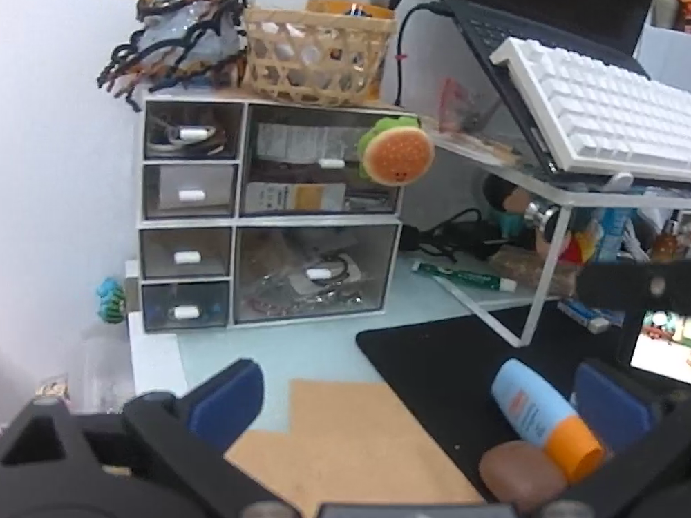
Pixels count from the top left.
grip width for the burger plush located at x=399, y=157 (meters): 0.060
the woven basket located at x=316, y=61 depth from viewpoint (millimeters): 328
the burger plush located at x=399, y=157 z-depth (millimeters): 385
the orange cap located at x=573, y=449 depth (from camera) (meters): 0.278
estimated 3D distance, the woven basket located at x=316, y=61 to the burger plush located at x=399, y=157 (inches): 3.9
